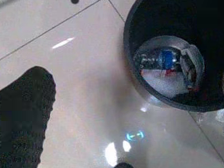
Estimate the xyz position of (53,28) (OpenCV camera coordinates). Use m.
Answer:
(-0.162, -0.153, 0.713)

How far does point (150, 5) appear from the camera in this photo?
50.1 centimetres

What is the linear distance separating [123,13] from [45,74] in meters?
0.652

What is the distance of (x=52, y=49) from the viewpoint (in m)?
0.705

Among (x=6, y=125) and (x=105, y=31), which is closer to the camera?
(x=6, y=125)

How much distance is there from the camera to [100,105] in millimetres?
679

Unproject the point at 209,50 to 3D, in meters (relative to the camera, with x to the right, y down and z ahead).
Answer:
(0.238, -0.082, 0.630)

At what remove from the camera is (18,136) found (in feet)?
0.236

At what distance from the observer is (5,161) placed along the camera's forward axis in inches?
2.60

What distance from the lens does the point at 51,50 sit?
705 mm

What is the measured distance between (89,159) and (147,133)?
0.157m

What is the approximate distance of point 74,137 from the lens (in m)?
0.667

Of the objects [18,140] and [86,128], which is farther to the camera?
[86,128]

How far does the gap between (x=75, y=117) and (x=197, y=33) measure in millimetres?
370

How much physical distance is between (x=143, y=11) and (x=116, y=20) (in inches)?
8.85

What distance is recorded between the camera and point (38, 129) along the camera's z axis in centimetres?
8.4

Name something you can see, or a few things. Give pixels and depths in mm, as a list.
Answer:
- bin (135, 17): 473 mm
